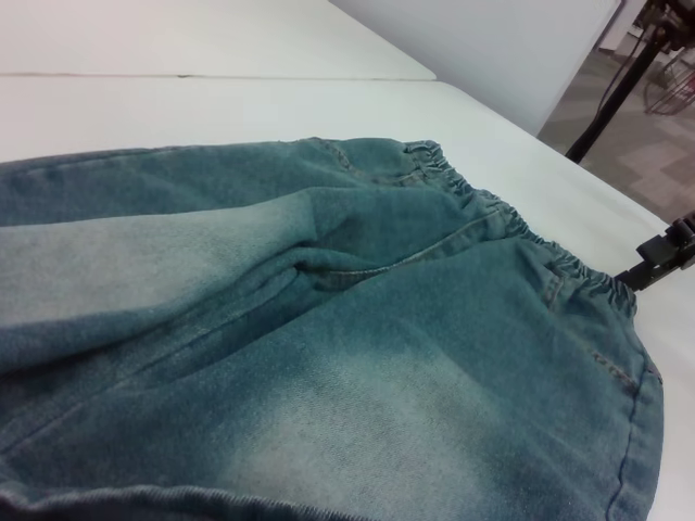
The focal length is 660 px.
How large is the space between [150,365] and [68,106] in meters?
0.242

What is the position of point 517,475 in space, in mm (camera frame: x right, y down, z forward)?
(84, 101, 317)

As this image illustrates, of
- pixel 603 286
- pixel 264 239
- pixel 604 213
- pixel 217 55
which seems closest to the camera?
pixel 264 239

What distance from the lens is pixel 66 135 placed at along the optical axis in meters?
0.406

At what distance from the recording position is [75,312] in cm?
26.4

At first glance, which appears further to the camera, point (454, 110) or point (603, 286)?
point (454, 110)

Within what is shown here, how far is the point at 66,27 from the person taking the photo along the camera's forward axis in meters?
0.535

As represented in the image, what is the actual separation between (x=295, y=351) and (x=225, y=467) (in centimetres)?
6.9

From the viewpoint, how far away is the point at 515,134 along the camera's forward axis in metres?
0.841

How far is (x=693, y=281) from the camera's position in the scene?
2.165ft

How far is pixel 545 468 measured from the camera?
1.082 feet

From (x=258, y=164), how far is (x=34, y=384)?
0.248 metres

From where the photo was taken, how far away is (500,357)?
39.1 cm

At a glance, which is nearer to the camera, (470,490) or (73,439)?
(73,439)

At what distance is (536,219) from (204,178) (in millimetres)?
335

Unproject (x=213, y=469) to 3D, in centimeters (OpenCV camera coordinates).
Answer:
(-4.7, 7.6, 24.6)

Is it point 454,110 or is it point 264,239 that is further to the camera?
point 454,110

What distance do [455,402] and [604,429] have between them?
9.9 centimetres

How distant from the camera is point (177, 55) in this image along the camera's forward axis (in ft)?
1.916

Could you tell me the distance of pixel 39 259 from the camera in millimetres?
282

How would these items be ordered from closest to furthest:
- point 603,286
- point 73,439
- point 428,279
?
point 73,439 < point 428,279 < point 603,286

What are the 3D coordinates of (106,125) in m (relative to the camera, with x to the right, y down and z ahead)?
(-0.153, -0.091, 0.436)

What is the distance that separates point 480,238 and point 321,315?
0.652 feet
